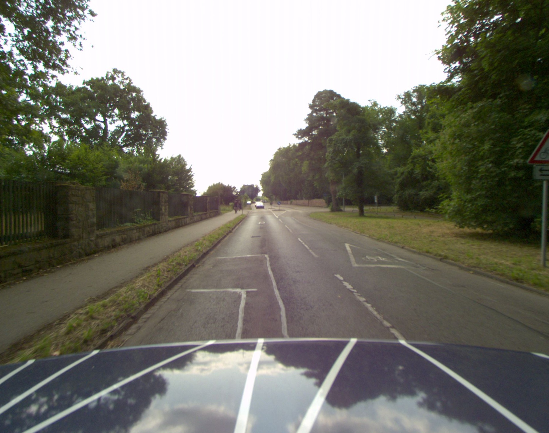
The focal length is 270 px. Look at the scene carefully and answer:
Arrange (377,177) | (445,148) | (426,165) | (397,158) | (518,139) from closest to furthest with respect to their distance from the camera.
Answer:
(518,139) < (445,148) < (377,177) < (426,165) < (397,158)

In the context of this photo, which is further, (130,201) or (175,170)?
(175,170)

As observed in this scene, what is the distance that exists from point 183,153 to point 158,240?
101ft

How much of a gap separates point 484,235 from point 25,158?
1366 inches

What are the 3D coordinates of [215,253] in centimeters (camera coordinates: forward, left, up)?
(966, 211, -127)

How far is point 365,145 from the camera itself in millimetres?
26502

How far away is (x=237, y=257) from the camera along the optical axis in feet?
28.2

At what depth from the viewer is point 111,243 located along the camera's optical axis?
8.45m

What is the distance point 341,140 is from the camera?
24.6 meters

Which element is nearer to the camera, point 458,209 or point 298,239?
point 458,209

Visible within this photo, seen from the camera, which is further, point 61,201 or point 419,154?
point 419,154

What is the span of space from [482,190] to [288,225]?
11.4 m

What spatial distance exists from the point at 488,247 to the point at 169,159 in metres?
35.7

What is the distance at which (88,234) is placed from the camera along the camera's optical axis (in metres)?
7.34

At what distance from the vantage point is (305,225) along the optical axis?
18.8 metres

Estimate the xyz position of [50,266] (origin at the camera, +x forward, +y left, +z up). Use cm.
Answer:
(602, 509, -112)

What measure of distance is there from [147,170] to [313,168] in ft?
68.2

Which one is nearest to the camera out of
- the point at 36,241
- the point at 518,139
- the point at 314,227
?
the point at 36,241

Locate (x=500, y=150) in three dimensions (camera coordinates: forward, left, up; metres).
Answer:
(9.19, -7.28, 2.16)

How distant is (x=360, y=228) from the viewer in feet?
50.1

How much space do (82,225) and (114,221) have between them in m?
2.07

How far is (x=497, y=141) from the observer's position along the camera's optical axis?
917 cm

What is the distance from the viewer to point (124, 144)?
1831 inches
